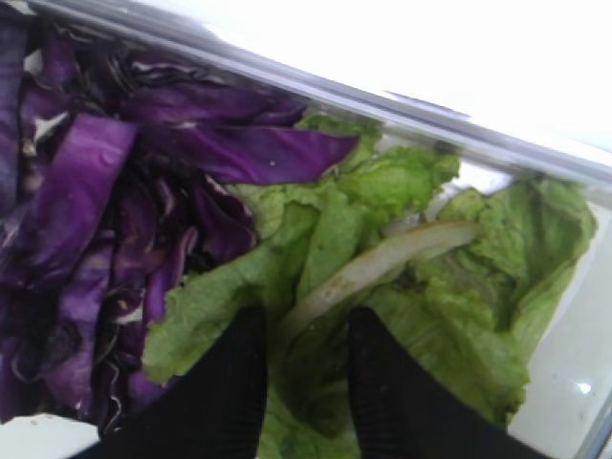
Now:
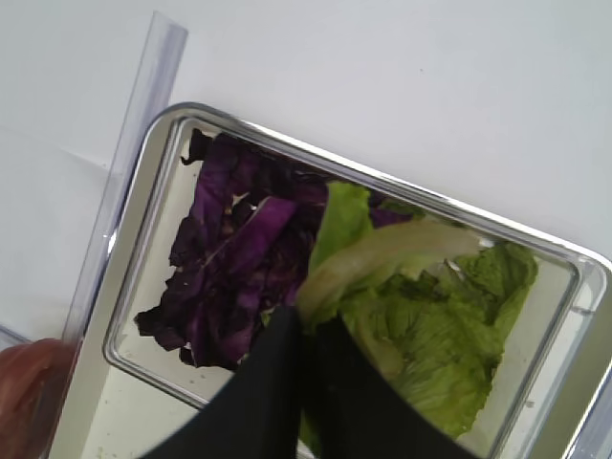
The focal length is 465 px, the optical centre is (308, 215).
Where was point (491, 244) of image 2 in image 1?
[504, 181]
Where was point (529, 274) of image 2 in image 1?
[583, 240]
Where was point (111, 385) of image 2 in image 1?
out of view
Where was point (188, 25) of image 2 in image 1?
out of view
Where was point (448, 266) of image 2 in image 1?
[425, 224]
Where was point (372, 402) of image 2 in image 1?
on the gripper
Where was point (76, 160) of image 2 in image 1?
out of view
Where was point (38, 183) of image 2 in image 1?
out of view
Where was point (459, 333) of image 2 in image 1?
[448, 347]
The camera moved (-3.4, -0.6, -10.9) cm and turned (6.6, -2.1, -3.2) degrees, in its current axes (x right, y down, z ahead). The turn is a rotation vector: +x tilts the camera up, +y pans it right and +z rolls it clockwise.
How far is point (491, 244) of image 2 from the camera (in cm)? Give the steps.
Same point in image 1: (504, 181)
Lens distortion: small
Without the rotation = (504, 181) rotated by (-6.6, 2.1, 3.2) degrees = (524, 246)
Shift in x = 524 - 491 = 33 px
Pixels from centre = 524 - 308 = 216 px
Depth = (focal length * move right - pixels from centre * move ahead) / shift = (465 * (-3.4) - 216 * (-10.9)) / 33 = (-1581 - (-2354.4)) / 33 = 773.4 / 33 = 23.4 cm
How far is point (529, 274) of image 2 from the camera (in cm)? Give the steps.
Same point in image 1: (583, 240)
Lens distortion: small
Without the rotation = (583, 240) rotated by (-6.6, 2.1, 3.2) degrees = (608, 312)
Shift in x = 608 - 529 = 79 px
Pixels from centre = 608 - 308 = 300 px
Depth = (focal length * move right - pixels from centre * move ahead) / shift = (465 * (-3.4) - 300 * (-10.9)) / 79 = (-1581 - (-3270)) / 79 = 1689 / 79 = 21.4 cm
